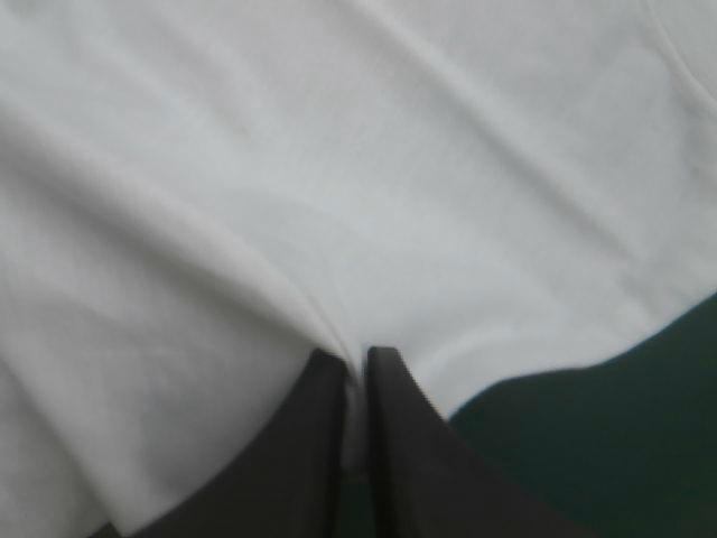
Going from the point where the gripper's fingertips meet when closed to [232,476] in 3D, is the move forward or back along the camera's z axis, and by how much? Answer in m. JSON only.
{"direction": "back", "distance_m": 0.049}

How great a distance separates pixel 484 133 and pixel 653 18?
0.07m

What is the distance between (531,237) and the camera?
162mm

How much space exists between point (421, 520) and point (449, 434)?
0.02 meters

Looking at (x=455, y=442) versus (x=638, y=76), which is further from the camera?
(x=638, y=76)

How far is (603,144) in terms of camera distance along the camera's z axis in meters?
0.17

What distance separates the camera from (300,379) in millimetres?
100

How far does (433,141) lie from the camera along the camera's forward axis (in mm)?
157

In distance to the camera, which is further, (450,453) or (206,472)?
(206,472)

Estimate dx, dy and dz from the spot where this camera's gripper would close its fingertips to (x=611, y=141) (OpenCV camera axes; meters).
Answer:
(0.076, -0.062, 0.048)

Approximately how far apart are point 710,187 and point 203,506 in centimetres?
17.0

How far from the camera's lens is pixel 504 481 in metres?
0.07

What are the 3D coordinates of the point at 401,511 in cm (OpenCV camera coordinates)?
(0.5, 3.1, 6.4)

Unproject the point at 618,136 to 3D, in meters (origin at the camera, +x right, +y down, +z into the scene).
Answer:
(0.080, -0.032, 0.169)

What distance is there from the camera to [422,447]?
0.08m

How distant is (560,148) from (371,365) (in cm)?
9.7

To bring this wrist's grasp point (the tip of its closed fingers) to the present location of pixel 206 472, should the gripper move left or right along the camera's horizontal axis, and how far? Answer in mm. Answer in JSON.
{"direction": "left", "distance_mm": 36}

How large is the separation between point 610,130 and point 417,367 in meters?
0.09

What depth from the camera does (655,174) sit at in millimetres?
169

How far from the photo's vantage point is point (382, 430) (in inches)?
3.40

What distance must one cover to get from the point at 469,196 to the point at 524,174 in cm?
1.7

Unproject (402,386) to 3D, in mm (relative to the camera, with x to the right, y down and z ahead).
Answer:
(9, 25, 97)

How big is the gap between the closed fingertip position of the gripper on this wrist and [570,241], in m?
0.08

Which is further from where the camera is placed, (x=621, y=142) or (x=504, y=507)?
(x=621, y=142)

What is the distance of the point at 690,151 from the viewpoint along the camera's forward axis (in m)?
0.17
